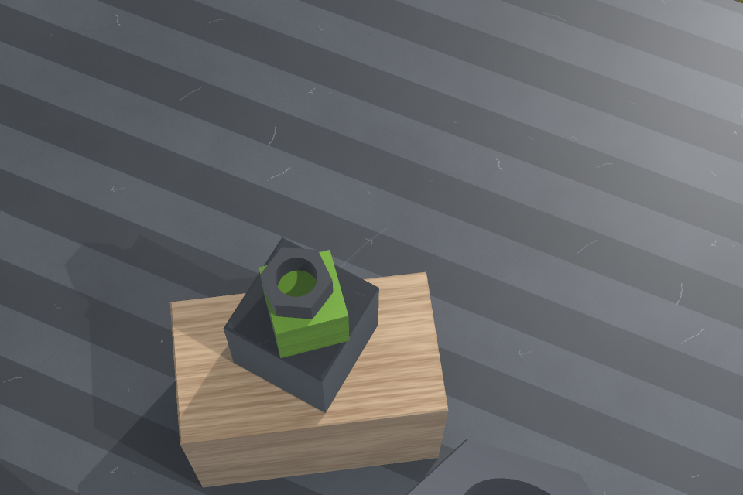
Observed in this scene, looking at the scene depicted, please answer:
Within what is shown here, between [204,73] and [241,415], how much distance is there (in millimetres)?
196

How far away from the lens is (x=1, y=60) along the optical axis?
0.578 m

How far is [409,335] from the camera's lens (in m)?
0.452

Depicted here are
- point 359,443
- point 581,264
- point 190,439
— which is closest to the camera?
point 190,439

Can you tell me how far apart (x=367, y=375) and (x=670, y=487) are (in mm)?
141

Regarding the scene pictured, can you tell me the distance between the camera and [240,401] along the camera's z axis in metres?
0.442

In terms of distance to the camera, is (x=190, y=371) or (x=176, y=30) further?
(x=176, y=30)

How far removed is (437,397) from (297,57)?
8.01 inches

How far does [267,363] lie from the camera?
16.68 inches

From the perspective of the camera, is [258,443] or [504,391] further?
[504,391]

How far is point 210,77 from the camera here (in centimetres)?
57.4

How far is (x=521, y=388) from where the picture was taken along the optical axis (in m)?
0.516

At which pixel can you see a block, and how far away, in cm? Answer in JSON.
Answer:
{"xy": [291, 431], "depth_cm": 44.0}

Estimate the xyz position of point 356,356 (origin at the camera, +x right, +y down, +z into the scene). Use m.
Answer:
(-0.005, 0.039, 0.443)

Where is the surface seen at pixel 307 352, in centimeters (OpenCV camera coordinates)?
(-2.1, 3.4, 41.0)

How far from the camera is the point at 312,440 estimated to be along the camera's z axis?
455mm

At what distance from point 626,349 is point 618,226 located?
0.056 m

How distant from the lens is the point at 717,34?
585 millimetres
